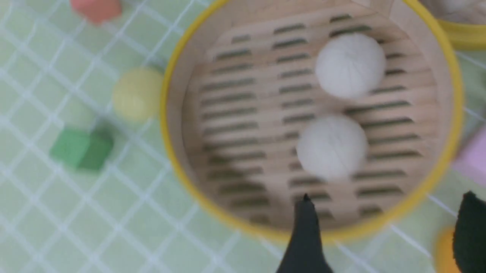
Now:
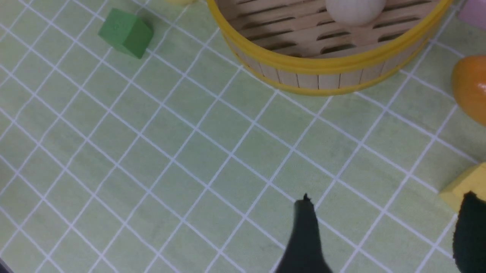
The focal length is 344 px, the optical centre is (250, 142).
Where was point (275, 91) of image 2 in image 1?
hidden
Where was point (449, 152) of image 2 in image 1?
out of view
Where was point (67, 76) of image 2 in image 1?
[19, 185]
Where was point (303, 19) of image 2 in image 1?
[272, 162]
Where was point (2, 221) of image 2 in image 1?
out of view
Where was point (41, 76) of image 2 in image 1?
out of view
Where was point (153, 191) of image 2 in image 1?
out of view
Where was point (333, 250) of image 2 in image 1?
out of view
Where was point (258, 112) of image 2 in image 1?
[223, 250]
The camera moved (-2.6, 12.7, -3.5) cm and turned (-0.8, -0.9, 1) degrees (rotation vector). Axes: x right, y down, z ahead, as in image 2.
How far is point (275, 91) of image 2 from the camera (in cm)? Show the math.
Same point in image 1: hidden, so can't triangulate
Depth by eye ≈ 35.7 cm
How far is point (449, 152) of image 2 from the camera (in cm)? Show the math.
Same point in image 1: out of view, so can't triangulate
Depth by eye ≈ 30.6 cm
